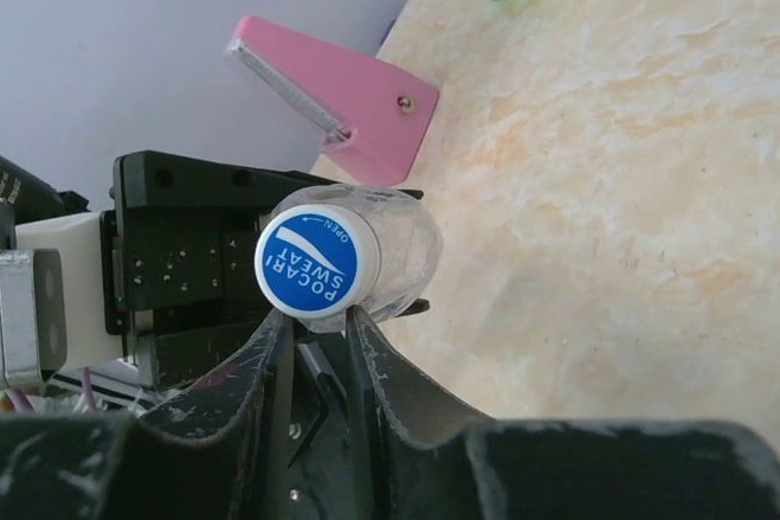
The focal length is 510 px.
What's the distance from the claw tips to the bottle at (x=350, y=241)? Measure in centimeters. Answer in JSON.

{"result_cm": 3.1}

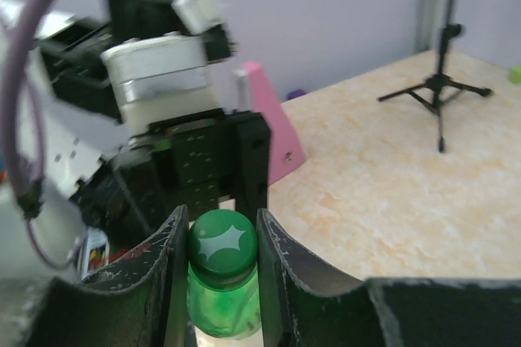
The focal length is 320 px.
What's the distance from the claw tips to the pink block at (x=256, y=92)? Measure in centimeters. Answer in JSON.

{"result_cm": 36.1}

